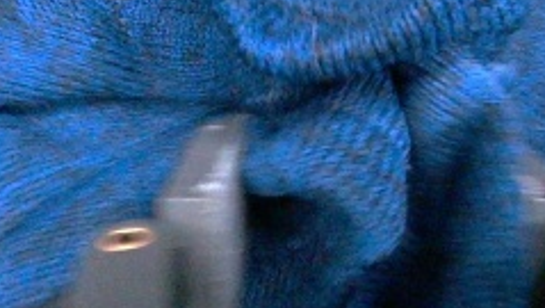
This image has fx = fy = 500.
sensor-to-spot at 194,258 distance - 0.075 m
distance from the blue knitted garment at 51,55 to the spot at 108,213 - 0.031 m
